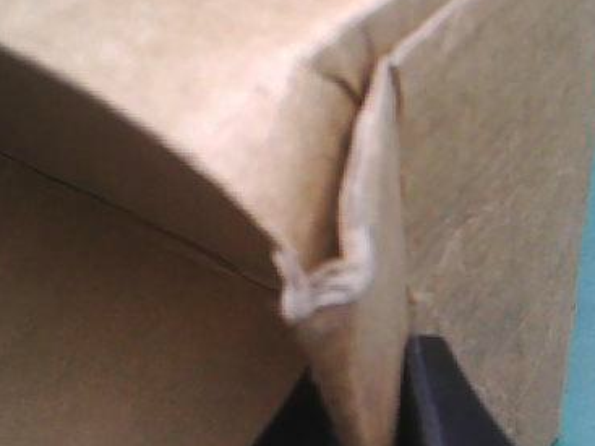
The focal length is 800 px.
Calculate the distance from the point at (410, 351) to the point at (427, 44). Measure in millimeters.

approximately 43 millimeters

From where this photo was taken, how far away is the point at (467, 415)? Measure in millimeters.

approximately 92 millimeters

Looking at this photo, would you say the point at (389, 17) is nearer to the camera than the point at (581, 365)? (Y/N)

Y

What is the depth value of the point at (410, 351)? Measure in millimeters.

approximately 111 millimeters

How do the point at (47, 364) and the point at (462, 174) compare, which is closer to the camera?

the point at (462, 174)

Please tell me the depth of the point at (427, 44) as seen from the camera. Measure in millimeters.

approximately 91 millimeters

